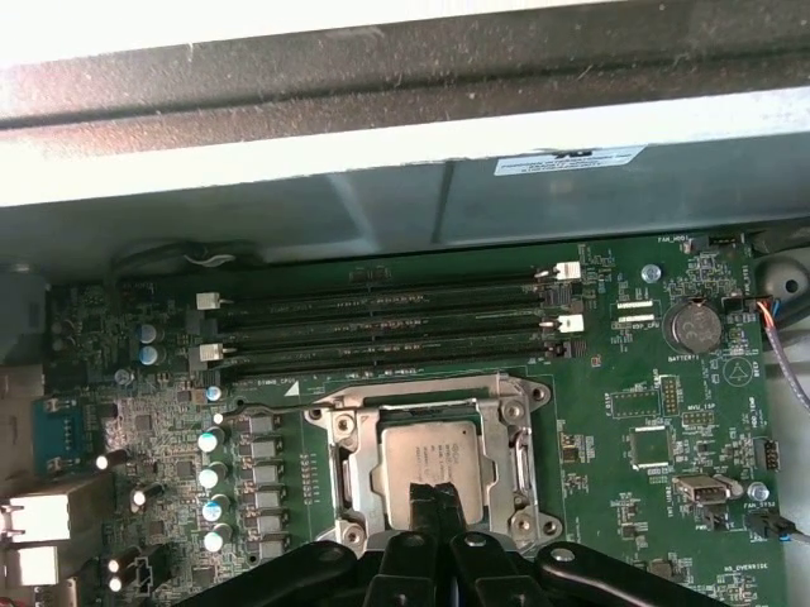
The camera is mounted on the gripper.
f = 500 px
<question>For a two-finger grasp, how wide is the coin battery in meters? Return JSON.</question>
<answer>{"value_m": 0.023}</answer>
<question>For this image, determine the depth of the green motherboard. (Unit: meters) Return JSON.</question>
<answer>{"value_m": 0.207}</answer>
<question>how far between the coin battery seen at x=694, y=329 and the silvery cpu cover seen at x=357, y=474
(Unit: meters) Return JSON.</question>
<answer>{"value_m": 0.149}</answer>
